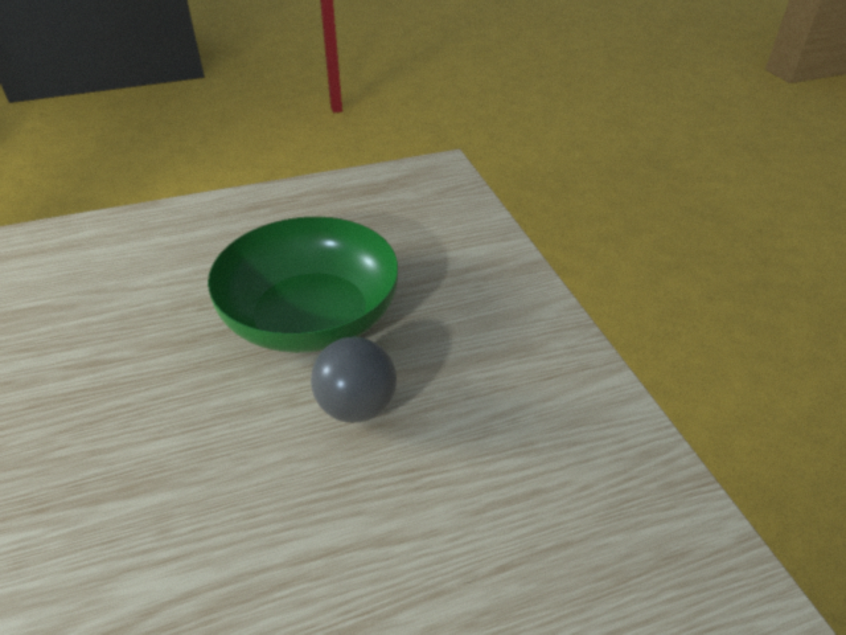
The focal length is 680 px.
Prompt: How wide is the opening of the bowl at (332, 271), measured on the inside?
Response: 166 millimeters

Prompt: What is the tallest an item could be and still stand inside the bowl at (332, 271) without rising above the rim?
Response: 46 millimeters

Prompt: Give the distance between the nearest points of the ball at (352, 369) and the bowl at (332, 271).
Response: 13 millimeters

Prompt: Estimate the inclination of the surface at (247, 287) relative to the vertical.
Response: 53°

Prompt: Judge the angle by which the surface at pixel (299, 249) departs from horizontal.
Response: 49°

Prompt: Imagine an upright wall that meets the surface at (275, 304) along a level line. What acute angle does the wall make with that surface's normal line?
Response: 0°

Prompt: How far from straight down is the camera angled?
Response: 48°

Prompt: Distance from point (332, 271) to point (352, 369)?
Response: 200 millimeters

